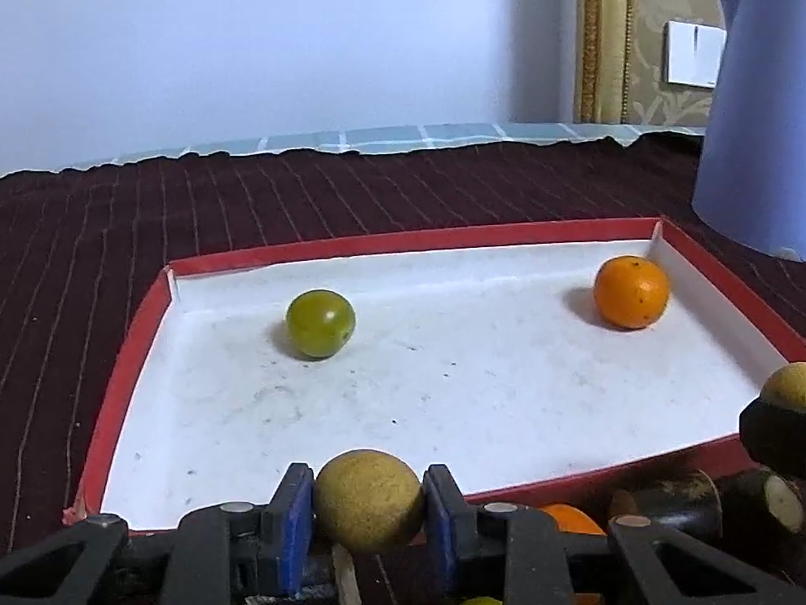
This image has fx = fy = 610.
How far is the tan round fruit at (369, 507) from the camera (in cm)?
14.5
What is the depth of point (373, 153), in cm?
58.1
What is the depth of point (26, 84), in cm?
86.7
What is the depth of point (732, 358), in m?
0.292
